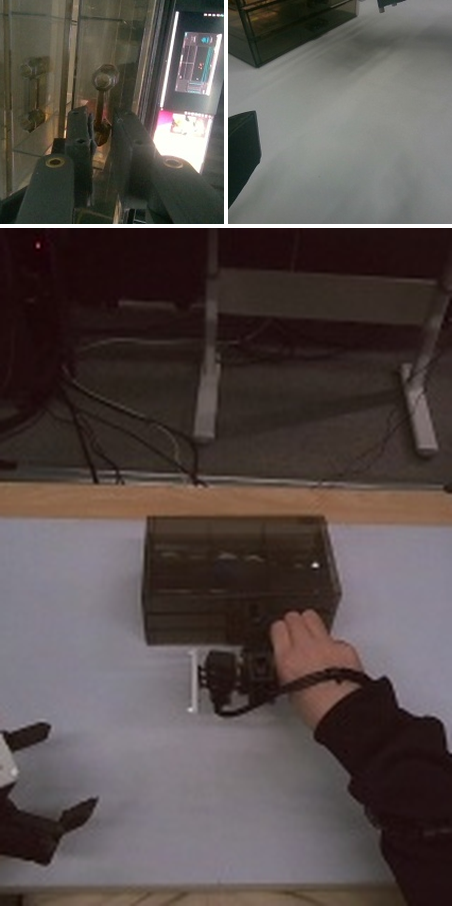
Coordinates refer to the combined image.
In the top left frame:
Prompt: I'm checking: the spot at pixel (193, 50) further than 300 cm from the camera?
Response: Nope.

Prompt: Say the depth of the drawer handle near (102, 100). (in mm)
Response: About 94 mm.

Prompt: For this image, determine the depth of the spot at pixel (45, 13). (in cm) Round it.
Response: 8 cm.

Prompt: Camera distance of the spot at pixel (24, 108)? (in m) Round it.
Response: Estimated at 0.10 m.

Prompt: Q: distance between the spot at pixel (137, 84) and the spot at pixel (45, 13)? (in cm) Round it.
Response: It's about 4 cm.

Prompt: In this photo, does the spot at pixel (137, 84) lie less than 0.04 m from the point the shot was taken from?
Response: Nope.

